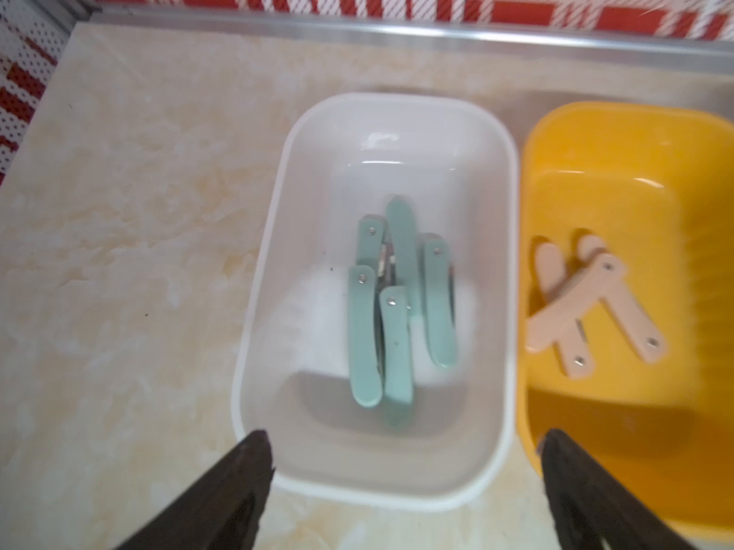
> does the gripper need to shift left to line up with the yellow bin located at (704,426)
no
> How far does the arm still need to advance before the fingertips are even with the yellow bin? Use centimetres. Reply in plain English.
Along the gripper's pointing direction, the yellow bin lies ahead of the fingertips by 8.5 centimeters.
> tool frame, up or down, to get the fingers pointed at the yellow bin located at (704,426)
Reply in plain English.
In the gripper frame, pointing straight at the yellow bin located at (704,426) requires the gripper to move down.
